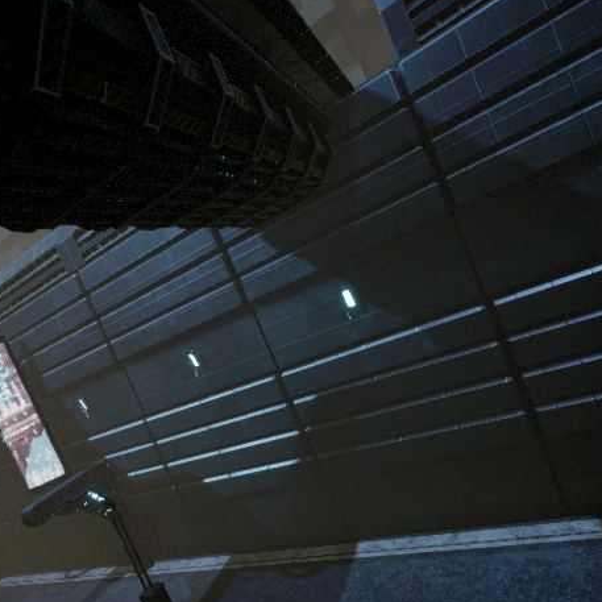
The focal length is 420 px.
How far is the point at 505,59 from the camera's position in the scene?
10009mm

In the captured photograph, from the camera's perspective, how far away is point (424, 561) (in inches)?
438

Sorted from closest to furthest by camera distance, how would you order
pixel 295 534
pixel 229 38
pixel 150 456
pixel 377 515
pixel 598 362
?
pixel 229 38, pixel 598 362, pixel 377 515, pixel 295 534, pixel 150 456

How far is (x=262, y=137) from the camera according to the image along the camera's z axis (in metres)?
6.97

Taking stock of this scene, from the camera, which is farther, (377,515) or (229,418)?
(229,418)

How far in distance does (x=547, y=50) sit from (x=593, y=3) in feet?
3.10

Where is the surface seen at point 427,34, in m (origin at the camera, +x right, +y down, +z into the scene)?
(2.80, -6.01, 10.77)

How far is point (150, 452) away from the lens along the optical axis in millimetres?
15057

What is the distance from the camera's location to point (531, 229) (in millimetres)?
10471

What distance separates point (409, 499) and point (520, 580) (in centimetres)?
333

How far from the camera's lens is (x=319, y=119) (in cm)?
1031

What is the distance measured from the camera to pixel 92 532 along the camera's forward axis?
17.3 meters

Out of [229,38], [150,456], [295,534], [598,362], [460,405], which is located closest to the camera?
[229,38]

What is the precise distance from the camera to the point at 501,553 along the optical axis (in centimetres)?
1056

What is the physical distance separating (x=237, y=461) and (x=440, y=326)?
7.93 metres

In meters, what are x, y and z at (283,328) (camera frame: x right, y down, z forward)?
(-0.57, 0.89, 12.76)

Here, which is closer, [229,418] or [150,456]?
[229,418]

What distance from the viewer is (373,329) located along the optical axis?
11.9 meters

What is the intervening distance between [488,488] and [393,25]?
11.9 m

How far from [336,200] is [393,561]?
396 inches

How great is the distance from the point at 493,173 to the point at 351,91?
4032 millimetres

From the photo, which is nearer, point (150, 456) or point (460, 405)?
point (460, 405)

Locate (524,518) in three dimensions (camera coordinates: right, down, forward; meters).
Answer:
(5.90, 5.84, 11.40)
